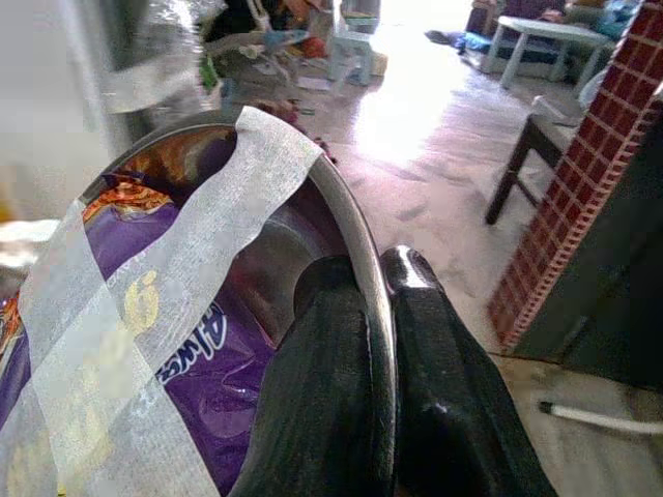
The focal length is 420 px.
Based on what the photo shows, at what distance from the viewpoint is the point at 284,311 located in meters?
0.128

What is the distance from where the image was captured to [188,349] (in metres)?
0.100

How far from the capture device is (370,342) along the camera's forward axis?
2.69 inches

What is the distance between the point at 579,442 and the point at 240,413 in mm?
1052

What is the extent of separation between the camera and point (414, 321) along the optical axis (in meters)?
0.067

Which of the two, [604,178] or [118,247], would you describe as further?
[604,178]

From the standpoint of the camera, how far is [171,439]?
9.1 cm

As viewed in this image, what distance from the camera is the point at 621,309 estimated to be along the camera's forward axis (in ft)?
2.962

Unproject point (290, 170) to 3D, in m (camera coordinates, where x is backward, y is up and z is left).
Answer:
(-0.097, 0.017, 0.010)

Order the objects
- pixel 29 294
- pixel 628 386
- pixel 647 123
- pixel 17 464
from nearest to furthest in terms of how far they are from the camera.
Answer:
pixel 17 464 < pixel 29 294 < pixel 647 123 < pixel 628 386

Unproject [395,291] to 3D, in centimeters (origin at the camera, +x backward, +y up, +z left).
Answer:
(-7.5, -0.9, -1.1)

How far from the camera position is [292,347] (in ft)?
0.209

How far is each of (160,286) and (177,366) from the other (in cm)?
2.1

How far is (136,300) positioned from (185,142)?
58mm

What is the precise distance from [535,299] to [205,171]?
0.963 meters

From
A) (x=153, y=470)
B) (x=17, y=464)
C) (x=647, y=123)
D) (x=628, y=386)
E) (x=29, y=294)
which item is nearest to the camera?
(x=153, y=470)

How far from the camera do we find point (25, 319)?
0.432ft

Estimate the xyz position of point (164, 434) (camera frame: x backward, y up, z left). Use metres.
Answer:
(-0.091, -0.043, 0.037)

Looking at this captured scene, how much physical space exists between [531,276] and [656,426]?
0.395 meters

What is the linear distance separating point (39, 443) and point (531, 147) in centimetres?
138.8

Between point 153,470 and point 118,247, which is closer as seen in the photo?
point 153,470

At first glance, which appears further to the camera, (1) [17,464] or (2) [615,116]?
(2) [615,116]

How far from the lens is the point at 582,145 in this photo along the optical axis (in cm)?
84.3
